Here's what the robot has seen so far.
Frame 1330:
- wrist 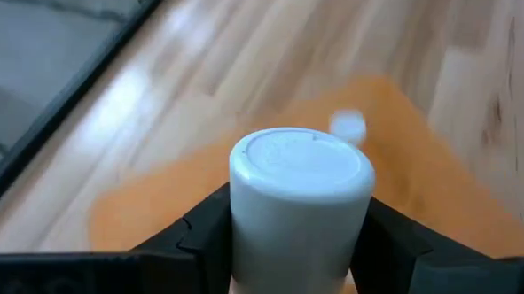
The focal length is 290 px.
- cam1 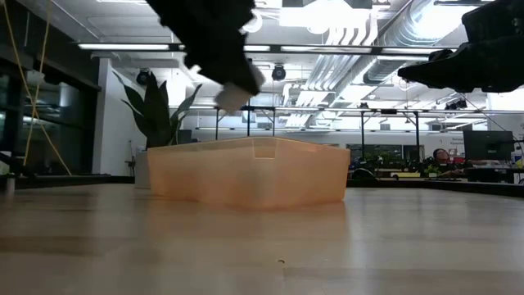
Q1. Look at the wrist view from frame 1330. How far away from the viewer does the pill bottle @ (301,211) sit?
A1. It's roughly 68 millimeters from the lens.

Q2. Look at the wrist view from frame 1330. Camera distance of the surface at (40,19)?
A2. About 2550 millimeters from the camera.

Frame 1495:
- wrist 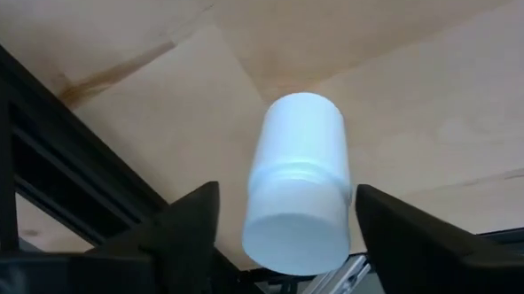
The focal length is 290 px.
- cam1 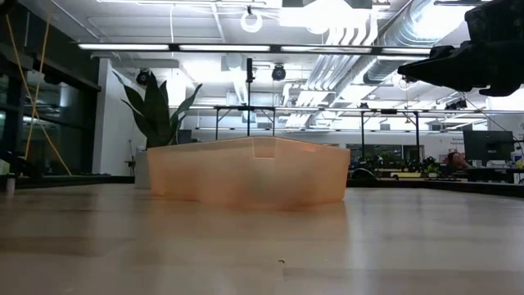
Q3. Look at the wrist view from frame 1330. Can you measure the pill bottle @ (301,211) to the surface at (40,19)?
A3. 3377 millimeters or so.

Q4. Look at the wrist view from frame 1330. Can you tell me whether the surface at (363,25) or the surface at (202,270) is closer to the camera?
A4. The surface at (202,270) is nearer.

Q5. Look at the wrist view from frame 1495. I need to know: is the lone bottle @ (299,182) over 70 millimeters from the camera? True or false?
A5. true

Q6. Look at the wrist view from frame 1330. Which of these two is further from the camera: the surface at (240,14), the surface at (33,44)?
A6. The more distant is the surface at (33,44).

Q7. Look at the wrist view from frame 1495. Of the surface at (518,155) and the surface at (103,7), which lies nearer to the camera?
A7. That's the surface at (103,7).

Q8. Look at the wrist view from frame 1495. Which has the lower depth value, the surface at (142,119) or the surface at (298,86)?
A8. Going with the surface at (298,86).

